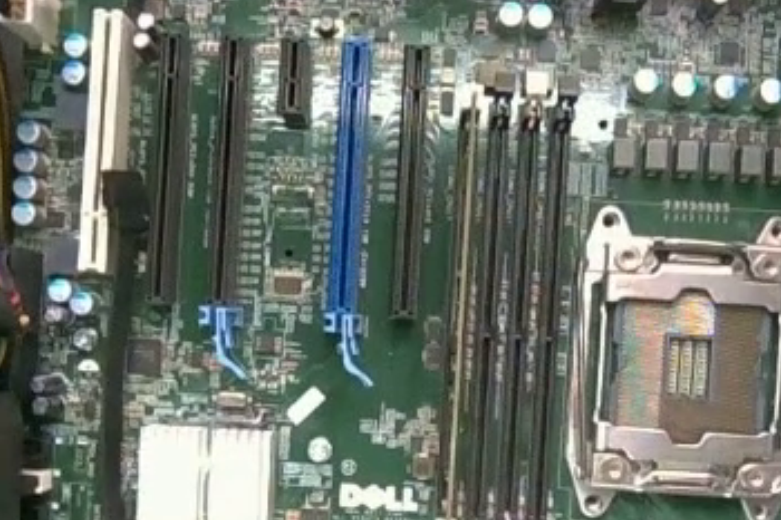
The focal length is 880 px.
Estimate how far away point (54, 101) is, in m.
0.299
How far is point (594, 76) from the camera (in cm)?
29.6
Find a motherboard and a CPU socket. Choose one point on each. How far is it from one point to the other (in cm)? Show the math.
Motherboard: at (505, 324), depth ≈ 29.5 cm
CPU socket: at (688, 335), depth ≈ 29.2 cm
Gap in the image plane ≈ 6.1 cm
Depth gap = 29.5 - 29.2 = 0.3 cm
Distance = √(gap in the image plane² + depth gap²) = √(6.1² + 0.3²) = 6.1 cm
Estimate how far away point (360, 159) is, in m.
0.292
